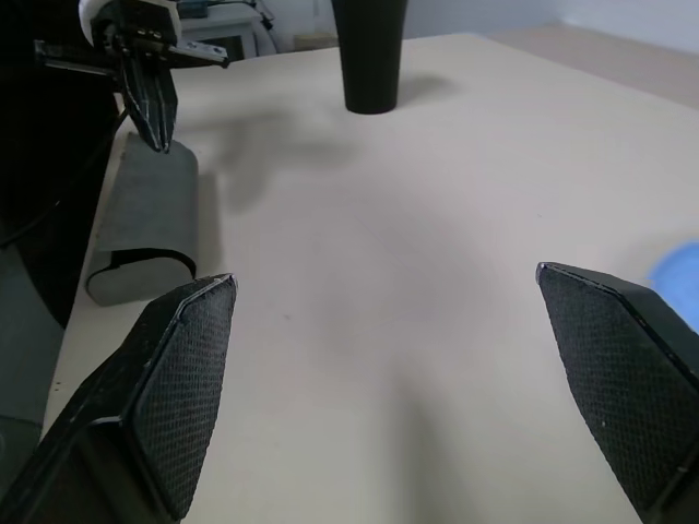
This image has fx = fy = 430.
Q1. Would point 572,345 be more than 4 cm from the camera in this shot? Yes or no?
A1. yes

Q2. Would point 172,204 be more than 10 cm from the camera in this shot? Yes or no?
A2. yes

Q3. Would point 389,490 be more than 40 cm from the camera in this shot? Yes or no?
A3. no

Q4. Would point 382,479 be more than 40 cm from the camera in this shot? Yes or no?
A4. no

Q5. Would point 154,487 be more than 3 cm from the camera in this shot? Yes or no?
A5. yes

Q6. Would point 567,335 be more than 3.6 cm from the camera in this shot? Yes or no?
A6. yes

